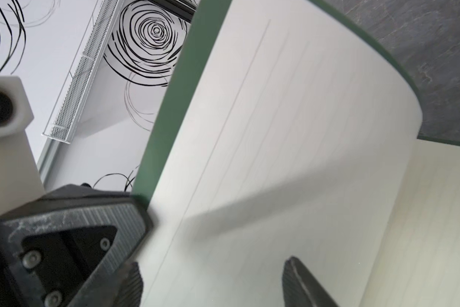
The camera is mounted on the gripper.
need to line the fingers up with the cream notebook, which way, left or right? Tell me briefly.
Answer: From what I can see, right.
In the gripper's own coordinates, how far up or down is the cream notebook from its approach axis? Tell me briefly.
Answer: Looks like 2.4 cm up.
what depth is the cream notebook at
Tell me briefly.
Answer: Maybe 11.3 cm.
